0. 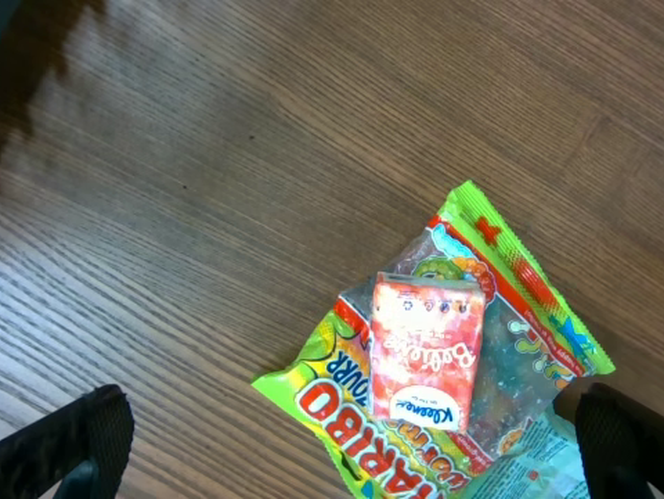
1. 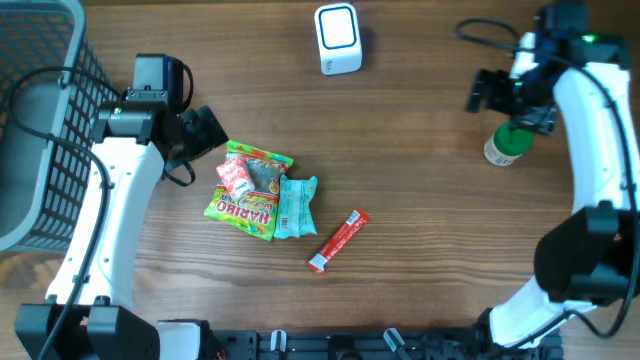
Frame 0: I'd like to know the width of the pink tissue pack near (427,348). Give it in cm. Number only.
5.1

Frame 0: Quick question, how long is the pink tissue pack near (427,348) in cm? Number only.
7.2

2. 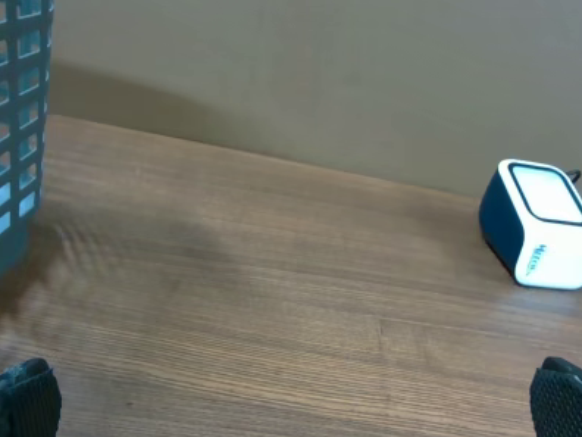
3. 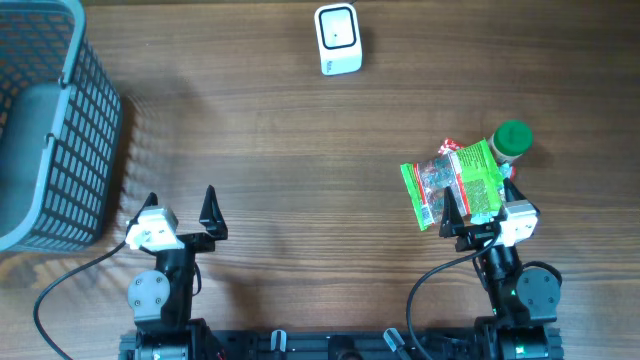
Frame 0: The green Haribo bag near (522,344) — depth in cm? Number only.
23.7

